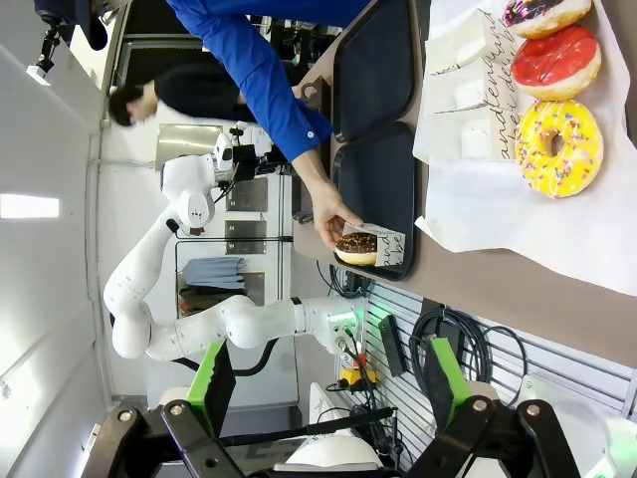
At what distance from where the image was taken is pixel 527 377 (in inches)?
18.64

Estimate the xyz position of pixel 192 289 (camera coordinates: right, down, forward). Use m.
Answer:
(-1.475, 0.503, 4.004)

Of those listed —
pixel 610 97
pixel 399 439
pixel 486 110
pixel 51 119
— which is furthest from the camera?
pixel 51 119

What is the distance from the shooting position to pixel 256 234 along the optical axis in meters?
4.219

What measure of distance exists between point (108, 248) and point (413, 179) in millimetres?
4101

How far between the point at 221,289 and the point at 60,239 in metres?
1.945

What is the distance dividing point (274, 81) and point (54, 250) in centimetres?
298.9

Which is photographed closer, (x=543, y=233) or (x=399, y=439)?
(x=543, y=233)

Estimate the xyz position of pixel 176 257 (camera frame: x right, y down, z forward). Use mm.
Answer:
(-1644, 130, 3936)

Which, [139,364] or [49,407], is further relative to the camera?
[139,364]

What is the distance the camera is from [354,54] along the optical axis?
73.3cm

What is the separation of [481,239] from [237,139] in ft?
2.230

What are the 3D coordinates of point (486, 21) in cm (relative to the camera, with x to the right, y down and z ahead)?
(18.8, -25.3, 31.9)

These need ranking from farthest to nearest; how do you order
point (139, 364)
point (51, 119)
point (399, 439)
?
point (139, 364)
point (51, 119)
point (399, 439)

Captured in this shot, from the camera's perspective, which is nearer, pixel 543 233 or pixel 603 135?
pixel 603 135

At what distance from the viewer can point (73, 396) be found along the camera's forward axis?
8.515ft

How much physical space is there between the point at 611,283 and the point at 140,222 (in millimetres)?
4293

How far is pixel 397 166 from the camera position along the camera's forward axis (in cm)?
59.1

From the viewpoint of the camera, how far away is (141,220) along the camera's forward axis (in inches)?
150.72

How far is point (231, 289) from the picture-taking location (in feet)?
13.592

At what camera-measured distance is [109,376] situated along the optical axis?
362.0cm

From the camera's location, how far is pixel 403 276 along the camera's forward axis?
56.0cm

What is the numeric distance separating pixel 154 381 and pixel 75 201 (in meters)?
2.200
